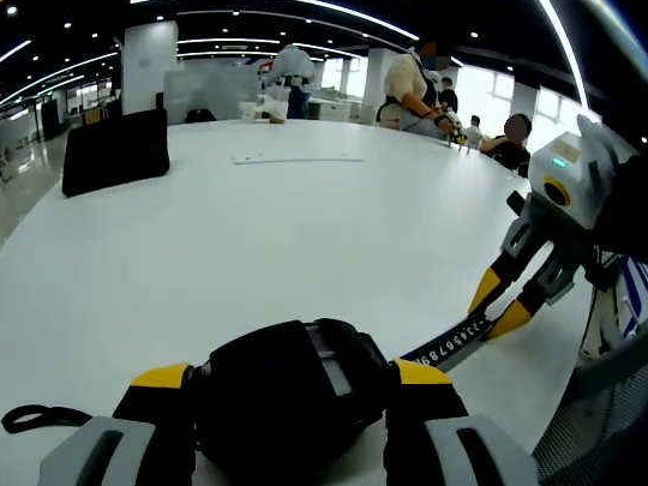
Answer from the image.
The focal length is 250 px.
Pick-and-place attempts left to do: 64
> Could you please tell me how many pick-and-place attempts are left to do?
There are 64 pick-and-place attempts left to do.
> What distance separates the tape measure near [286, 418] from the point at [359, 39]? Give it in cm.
673.3 centimeters.
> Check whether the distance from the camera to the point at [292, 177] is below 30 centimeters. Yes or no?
No.
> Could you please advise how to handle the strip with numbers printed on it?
Grip it gently and avoid bending it.
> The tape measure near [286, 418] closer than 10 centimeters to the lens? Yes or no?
Yes.
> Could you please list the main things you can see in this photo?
I can see a white table with dark items and a strip marked with numbers on it, grippers, and several people in the background.
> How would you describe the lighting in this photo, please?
Bright windows and ceiling lights, with very dark shadows.
